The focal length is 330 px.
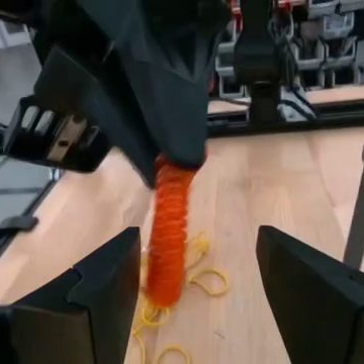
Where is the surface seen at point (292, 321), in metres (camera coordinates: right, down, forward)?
(0.027, 0.034, 0.080)

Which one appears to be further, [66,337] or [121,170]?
[121,170]

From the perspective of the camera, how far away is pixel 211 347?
0.919 feet

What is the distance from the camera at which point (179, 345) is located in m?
0.28

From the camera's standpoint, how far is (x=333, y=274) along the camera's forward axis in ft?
0.23

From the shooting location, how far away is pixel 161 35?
0.12m

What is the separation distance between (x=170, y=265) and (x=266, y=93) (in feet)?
1.68

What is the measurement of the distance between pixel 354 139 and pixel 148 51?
502mm

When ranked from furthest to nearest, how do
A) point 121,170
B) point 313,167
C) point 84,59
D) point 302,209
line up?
point 121,170
point 313,167
point 302,209
point 84,59

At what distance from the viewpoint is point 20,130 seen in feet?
0.56

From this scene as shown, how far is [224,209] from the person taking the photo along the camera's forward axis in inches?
16.79

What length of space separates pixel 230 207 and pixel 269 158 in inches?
5.20

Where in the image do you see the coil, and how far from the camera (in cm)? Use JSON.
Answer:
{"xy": [170, 238], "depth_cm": 10.2}

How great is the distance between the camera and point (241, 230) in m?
0.39

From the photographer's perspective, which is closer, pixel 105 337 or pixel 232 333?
pixel 105 337

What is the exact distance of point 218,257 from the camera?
363mm

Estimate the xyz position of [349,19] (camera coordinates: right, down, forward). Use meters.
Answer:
(0.902, -0.878, 1.804)

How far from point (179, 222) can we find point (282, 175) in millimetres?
395
